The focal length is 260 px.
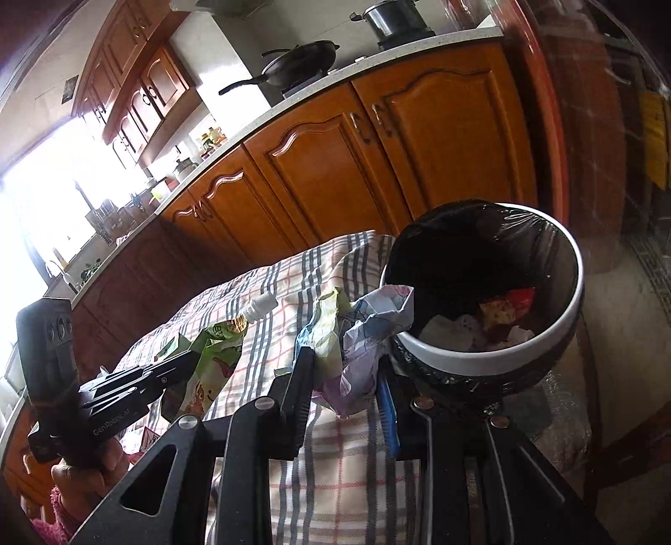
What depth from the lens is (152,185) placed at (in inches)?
57.31

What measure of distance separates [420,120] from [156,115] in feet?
4.66

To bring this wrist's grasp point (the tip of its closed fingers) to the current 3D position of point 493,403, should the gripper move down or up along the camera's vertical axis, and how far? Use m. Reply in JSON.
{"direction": "down", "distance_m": 0.048}

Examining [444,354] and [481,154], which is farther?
[481,154]

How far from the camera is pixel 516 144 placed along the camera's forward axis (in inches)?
19.48

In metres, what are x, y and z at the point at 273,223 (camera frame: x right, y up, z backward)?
(-0.267, 0.250, -0.980)

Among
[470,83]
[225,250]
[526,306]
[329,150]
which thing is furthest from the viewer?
[225,250]

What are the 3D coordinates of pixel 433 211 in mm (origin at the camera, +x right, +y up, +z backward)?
(103, 84, -265)

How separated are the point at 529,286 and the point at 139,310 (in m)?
1.56

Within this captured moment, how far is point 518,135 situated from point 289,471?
81.1cm

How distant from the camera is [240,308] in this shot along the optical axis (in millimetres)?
381

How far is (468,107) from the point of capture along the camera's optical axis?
48.0cm

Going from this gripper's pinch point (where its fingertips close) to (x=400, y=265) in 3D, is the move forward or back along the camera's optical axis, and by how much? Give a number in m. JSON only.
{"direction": "forward", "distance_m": 0.125}

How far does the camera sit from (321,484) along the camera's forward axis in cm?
14.0

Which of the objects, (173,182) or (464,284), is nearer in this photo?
(464,284)

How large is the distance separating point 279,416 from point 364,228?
2.789 feet

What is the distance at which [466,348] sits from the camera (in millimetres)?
244

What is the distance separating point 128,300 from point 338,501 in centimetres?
144.0

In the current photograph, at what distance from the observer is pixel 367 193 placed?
775 mm

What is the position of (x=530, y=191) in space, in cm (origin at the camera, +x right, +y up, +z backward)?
(56.5, 28.2, -57.5)

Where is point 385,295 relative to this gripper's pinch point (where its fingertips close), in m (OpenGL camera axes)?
(0.022, 0.032, -0.002)

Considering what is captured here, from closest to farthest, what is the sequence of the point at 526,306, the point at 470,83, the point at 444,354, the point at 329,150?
the point at 444,354 → the point at 526,306 → the point at 470,83 → the point at 329,150

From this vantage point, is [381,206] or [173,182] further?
[173,182]

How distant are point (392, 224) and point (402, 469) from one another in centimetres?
78.6

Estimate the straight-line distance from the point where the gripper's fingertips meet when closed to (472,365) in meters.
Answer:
0.09

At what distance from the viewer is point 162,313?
47.69 inches

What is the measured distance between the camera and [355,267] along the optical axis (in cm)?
31.6
